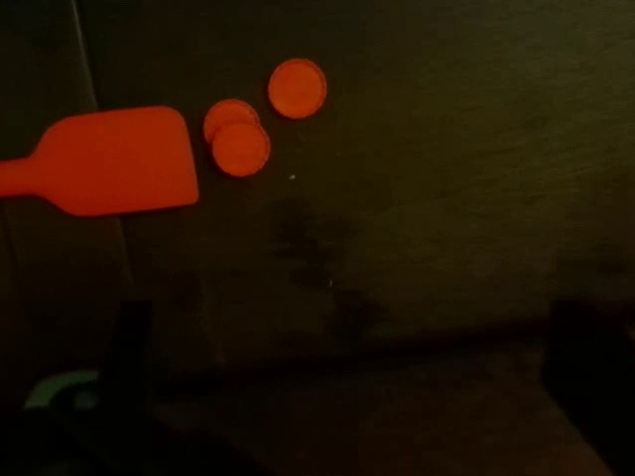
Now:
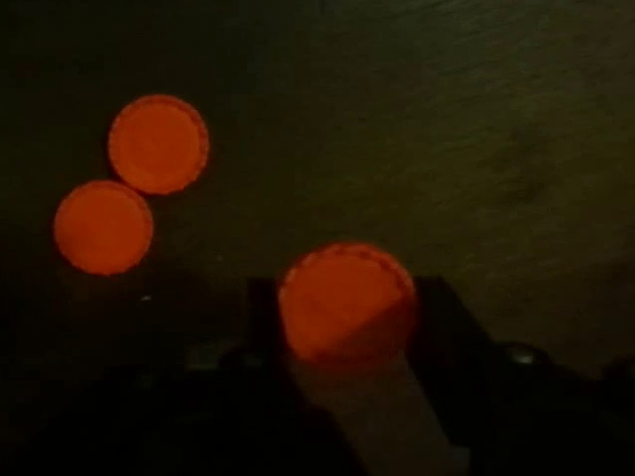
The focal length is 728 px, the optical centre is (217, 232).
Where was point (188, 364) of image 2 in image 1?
[314, 217]
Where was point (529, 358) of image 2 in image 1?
on the gripper
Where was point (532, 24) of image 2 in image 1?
[538, 14]
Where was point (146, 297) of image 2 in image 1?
[292, 173]
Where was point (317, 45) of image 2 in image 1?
[404, 23]
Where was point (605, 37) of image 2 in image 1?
[587, 24]
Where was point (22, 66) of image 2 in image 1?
[234, 30]
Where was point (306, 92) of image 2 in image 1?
[396, 51]
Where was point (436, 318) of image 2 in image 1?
on the gripper
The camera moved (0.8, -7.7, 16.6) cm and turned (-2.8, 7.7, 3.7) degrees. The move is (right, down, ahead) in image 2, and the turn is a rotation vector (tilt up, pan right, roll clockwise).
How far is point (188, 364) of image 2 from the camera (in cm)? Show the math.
Match in image 1: (314, 217)
Lens distortion: small
Without the rotation = (314, 217) rotated by (2.8, -7.7, -3.7) degrees = (213, 179)
Parallax in y = 179 - 364 = -185 px
Pixels from centre = 179 - 232 = -53 px
Depth = (focal length * move down - pixels from centre * move ahead) / parallax = (728 * (-7.7) - (-53) * 16.6) / (-185) = (-5605.6 - (-879.8)) / (-185) = -4725.8 / (-185) = 25.5 cm
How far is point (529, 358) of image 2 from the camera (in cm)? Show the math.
Match in image 1: it moves with the camera, so can't triangulate
Estimated depth: about 12.8 cm
